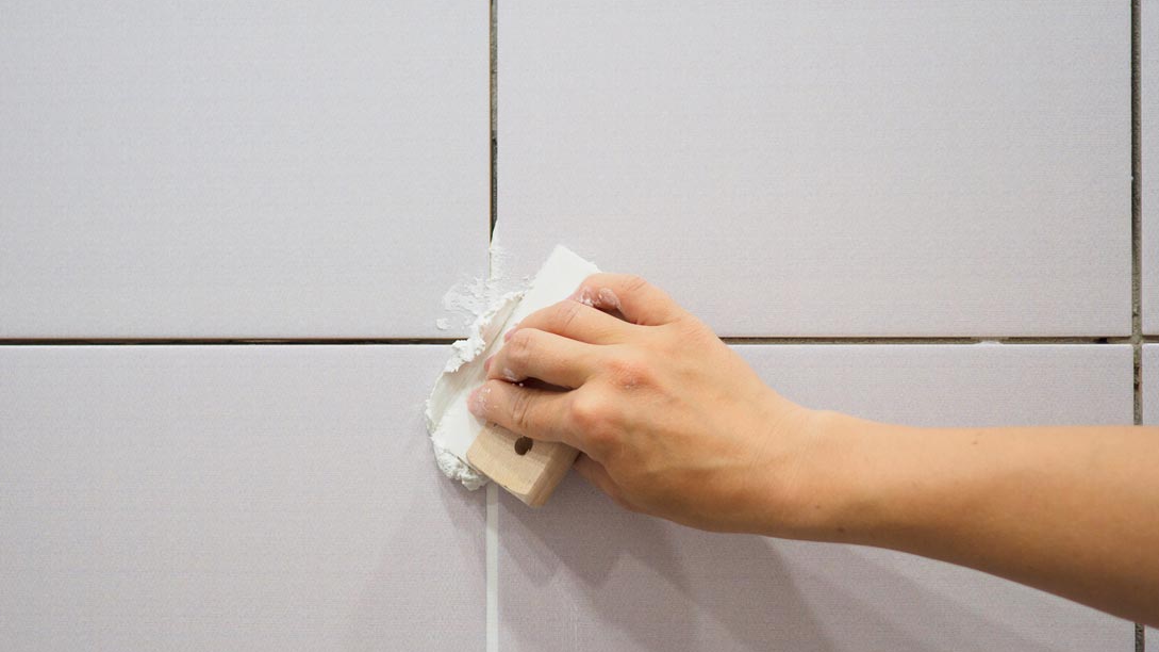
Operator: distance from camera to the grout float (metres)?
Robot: 0.412
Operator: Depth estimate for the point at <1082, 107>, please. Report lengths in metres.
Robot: 0.422
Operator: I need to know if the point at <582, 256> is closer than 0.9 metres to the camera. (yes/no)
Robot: Yes
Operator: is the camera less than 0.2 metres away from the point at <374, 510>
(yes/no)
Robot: No
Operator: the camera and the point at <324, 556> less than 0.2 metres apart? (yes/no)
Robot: No
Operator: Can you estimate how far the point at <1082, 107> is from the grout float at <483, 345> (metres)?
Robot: 0.301
